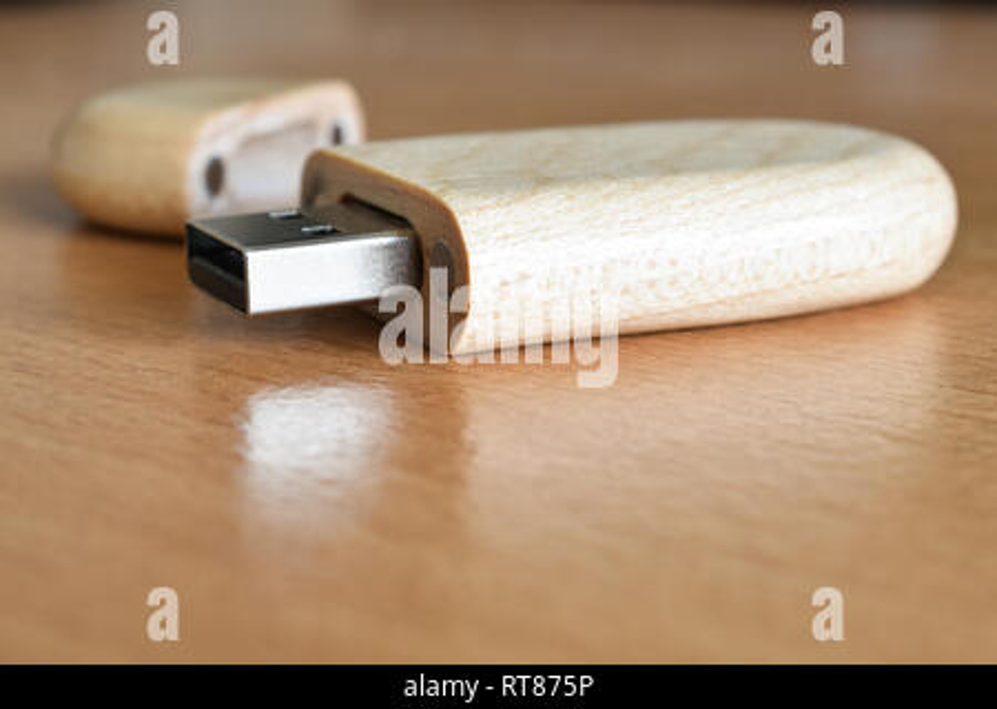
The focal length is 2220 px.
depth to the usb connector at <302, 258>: 16.1 cm.
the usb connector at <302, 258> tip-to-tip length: 1.7 cm.
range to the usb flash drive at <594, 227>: 16.3 cm.
